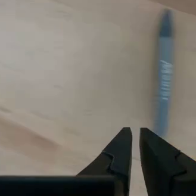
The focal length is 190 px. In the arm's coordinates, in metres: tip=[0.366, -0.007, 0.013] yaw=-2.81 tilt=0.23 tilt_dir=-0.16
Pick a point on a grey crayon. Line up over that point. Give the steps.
Grey crayon: pixel (164, 88)
Where the gripper would land: (141, 122)
Error right in the picture ≈ 0.013 m
Error up in the picture ≈ 0.023 m
Picture right, in the arm's axes = (cos(yaw), sin(yaw)) = (cos(-2.81), sin(-2.81)) = (-0.946, -0.326)
Picture up, in the arm's axes = (-sin(yaw), cos(yaw)) = (0.326, -0.946)
Move = error right × picture right + error up × picture up = 0.013 × (-0.946, -0.326) + 0.023 × (0.326, -0.946) = (-0.005, -0.026) m
Target = tip + move = (0.366, -0.007) + (-0.005, -0.026) = (0.361, -0.033) m
Distance to move = √((-0.005)² + (-0.026)²) = 0.026 m
Lined up before the move (within 0.02 m)? 0.026 ≥ 0.02, so no
